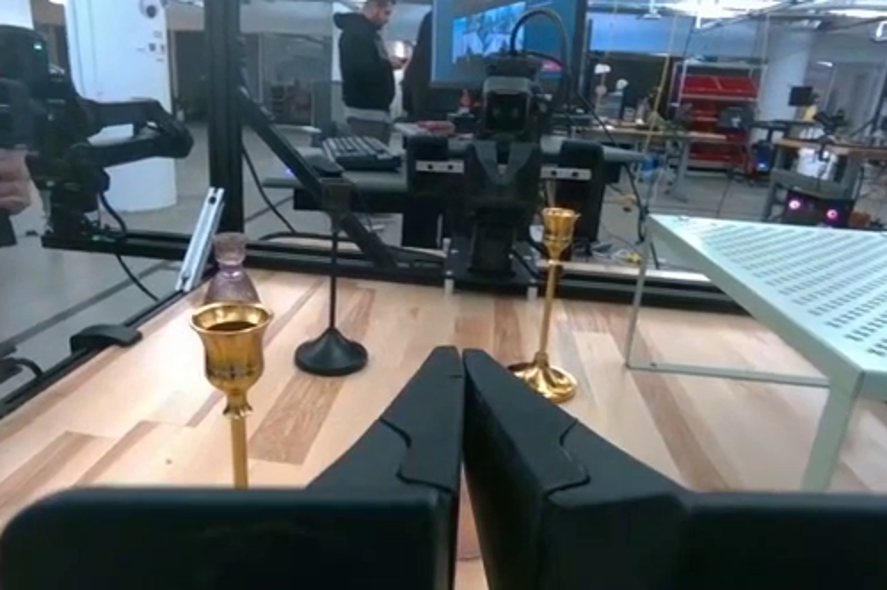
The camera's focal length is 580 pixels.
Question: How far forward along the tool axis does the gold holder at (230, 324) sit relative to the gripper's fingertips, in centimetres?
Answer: 12.2 centimetres

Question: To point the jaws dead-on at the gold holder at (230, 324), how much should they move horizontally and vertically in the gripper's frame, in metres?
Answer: 0.084 metres to the left and 0.049 metres down

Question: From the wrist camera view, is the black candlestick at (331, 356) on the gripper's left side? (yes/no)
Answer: yes

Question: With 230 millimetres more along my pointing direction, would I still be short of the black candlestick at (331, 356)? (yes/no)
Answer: yes

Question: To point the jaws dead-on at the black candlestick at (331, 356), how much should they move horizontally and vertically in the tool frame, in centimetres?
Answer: 8.0 centimetres to the left and 20.0 centimetres down

